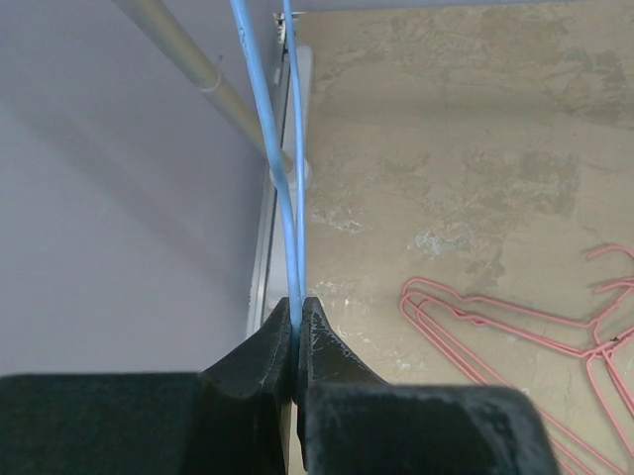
**distance from camera to the point at (53, 332)? Use m. No need to be exact.**
0.26 m

**depth check: the point at (548, 157) beyond the point at (19, 327)?**
yes

**How far apart are the point at (450, 344) and the point at (161, 151) in real space, point to point? Use m. No need to be exact.**
0.40 m

